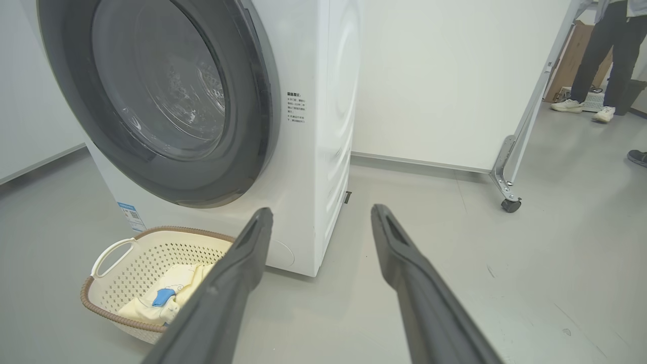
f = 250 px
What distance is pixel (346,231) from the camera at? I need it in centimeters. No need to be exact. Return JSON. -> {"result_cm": 79}
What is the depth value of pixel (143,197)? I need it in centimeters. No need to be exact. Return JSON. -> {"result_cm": 63}
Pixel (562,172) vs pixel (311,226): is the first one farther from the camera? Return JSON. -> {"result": true}
